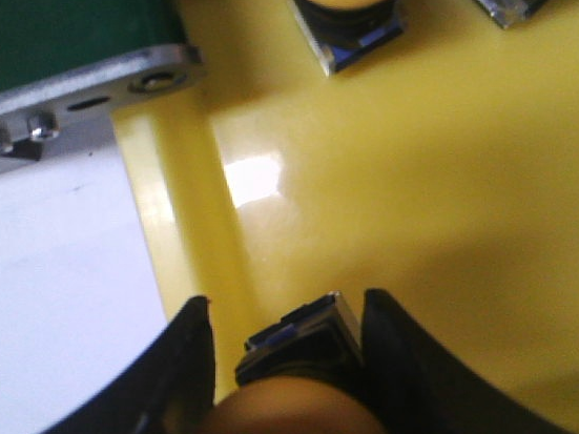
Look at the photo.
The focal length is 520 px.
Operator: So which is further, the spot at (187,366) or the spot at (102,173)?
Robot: The spot at (102,173).
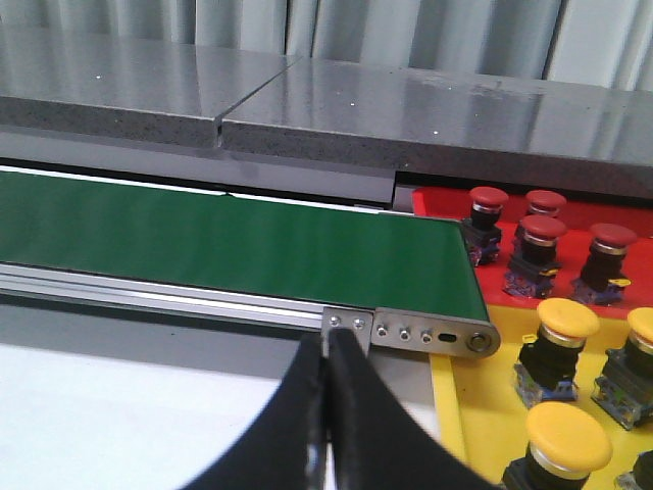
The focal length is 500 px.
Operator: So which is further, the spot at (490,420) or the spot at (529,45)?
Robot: The spot at (529,45).
